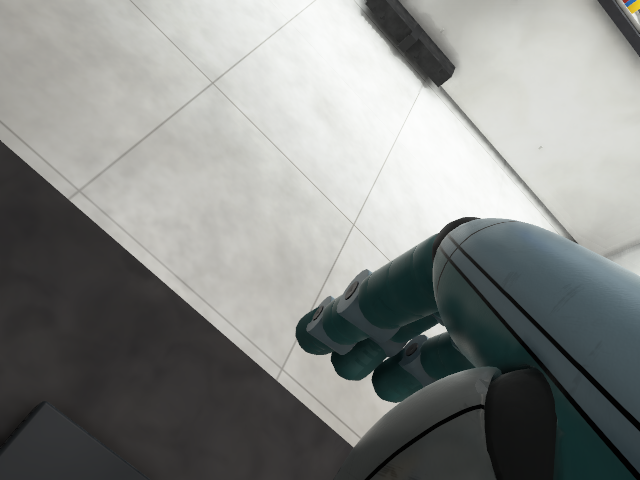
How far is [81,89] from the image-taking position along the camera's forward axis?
4.258ft

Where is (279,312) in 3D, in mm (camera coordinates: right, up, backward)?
(-101, -180, -1387)

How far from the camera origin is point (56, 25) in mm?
1335

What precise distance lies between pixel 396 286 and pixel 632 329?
3.53 inches

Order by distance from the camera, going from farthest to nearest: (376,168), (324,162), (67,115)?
(376,168), (324,162), (67,115)

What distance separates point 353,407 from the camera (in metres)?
1.406

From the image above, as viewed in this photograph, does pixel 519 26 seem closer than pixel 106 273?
No

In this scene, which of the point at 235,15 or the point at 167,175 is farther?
the point at 235,15

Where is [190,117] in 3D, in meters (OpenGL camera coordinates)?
(-0.346, 0.328, -1.493)

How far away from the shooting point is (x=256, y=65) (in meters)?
1.801

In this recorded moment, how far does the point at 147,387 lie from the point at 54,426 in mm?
52

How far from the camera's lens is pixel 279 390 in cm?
32.5

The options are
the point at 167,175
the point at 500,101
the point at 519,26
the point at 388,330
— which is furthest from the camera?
the point at 500,101

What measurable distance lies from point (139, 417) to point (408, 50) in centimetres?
249.7

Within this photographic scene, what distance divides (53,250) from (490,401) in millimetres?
245

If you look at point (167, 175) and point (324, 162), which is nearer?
point (167, 175)

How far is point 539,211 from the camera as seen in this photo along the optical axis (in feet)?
9.363

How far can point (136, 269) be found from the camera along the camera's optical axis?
0.299 meters

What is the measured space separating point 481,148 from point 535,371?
2783 mm

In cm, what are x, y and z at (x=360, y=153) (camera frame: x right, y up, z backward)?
(14.3, 30.6, -197.4)

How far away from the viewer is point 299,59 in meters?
1.991

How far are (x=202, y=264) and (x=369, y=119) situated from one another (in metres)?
1.080

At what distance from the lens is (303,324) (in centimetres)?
22.9
